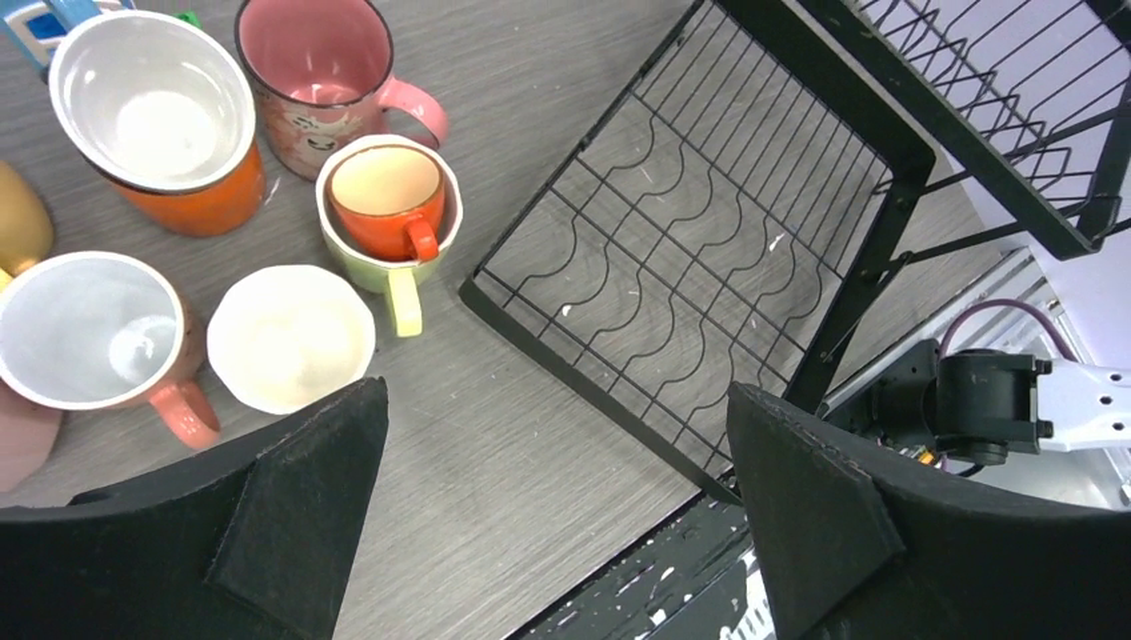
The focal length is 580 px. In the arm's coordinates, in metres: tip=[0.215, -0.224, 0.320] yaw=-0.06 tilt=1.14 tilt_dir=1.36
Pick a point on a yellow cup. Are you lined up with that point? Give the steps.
Yellow cup: pixel (390, 279)
Where the gripper would land if lowered vertically: (429, 440)
Gap right in the picture ≈ -0.039 m
Gap up in the picture ≈ 0.090 m
Picture right, in the arm's axes = (cos(yaw), sin(yaw)) = (cos(-0.06), sin(-0.06)) = (0.998, -0.060)
Picture up, in the arm's axes = (-sin(yaw), cos(yaw)) = (0.060, 0.998)
Move = gap right × picture right + gap up × picture up = -0.039 × (0.998, -0.060) + 0.090 × (0.060, 0.998) = (-0.034, 0.092) m
New position = tip + move = (0.215, -0.224) + (-0.034, 0.092) = (0.181, -0.132) m
Distance to move = √((-0.034)² + 0.092²) = 0.098 m
Lined up (within 0.02 m)? 0.098 ≥ 0.02, so no
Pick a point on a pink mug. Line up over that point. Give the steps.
Pink mug: pixel (312, 46)
Where the gripper would land if lowered vertically: (429, 440)
Gap right in the picture ≈ -0.100 m
Gap up in the picture ≈ 0.248 m
Picture right, in the arm's axes = (cos(yaw), sin(yaw)) = (cos(-0.06), sin(-0.06)) = (0.998, -0.060)
Picture up, in the arm's axes = (-sin(yaw), cos(yaw)) = (0.060, 0.998)
Move = gap right × picture right + gap up × picture up = -0.100 × (0.998, -0.060) + 0.248 × (0.060, 0.998) = (-0.085, 0.254) m
New position = tip + move = (0.215, -0.224) + (-0.085, 0.254) = (0.130, 0.030) m
Distance to move = √((-0.085)² + 0.254²) = 0.268 m
Lined up already (within 0.02 m)? 0.268 ≥ 0.02, so no
